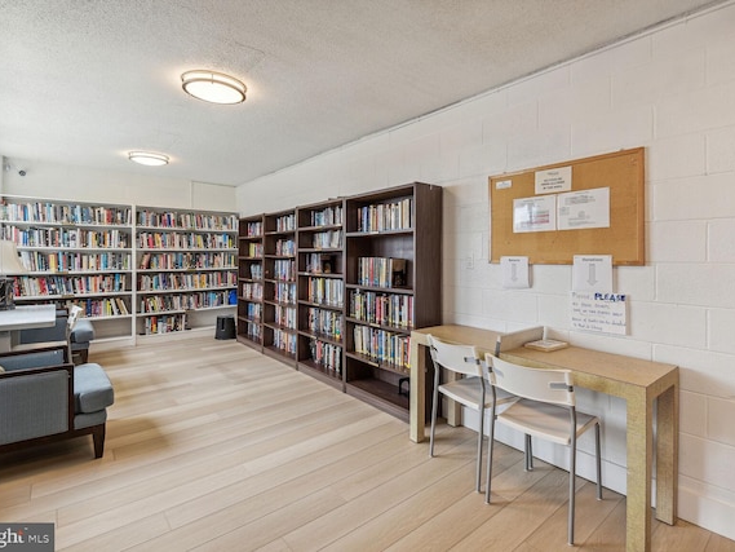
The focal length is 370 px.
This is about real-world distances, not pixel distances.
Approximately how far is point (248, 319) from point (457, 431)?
12.6ft

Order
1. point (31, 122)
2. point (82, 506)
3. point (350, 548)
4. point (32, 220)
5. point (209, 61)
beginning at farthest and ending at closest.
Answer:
point (32, 220) > point (31, 122) > point (209, 61) > point (82, 506) > point (350, 548)

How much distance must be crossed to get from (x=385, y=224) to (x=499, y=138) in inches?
45.3

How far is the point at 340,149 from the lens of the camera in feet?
13.6

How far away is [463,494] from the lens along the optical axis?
2.04 metres

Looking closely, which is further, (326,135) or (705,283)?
(326,135)

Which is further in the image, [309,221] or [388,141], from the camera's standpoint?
[309,221]

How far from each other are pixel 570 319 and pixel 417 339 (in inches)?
39.1

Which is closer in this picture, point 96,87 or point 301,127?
point 96,87

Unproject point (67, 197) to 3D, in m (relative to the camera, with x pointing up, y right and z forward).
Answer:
(1.10, -4.16, 5.25)

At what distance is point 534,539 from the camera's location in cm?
170

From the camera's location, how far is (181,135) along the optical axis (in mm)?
3826

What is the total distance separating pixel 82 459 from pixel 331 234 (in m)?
2.72

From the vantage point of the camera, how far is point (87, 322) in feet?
15.3

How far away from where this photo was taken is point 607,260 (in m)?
2.07

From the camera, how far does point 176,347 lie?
5413mm

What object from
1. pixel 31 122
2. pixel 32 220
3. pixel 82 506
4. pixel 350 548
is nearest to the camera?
pixel 350 548

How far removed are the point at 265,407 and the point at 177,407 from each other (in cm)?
76

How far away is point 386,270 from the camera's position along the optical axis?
326cm

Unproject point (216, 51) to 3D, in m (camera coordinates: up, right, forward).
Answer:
(1.36, -0.91, 2.26)

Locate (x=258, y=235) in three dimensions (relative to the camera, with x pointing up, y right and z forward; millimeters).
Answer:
(591, -1592, 5482)

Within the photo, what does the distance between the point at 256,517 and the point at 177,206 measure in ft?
17.7

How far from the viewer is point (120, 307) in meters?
5.46
